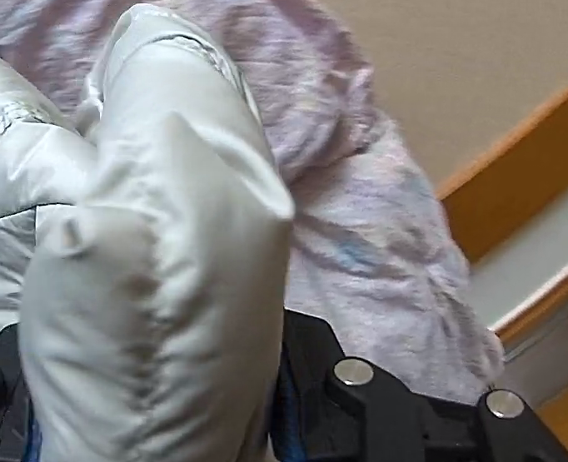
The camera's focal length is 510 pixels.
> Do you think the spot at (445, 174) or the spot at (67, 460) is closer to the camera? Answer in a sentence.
The nearer to the camera, of the spot at (445, 174) and the spot at (67, 460), is the spot at (67, 460).
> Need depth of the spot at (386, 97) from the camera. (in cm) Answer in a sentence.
From the lens, the spot at (386, 97) is about 67.3 centimetres away.
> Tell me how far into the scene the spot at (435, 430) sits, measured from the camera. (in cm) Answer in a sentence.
From the lens, the spot at (435, 430) is about 7.9 centimetres away.
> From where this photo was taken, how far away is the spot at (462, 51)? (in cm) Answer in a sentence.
From the viewpoint of this photo, the spot at (462, 51) is 66.1 centimetres away.
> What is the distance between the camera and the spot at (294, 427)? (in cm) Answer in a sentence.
The spot at (294, 427) lies at roughly 7.7 centimetres from the camera.
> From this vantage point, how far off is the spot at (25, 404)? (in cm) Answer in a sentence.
The distance from the camera to the spot at (25, 404) is 7.2 centimetres.
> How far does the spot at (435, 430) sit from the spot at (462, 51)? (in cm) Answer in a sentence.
The spot at (462, 51) and the spot at (435, 430) are 68.4 centimetres apart.
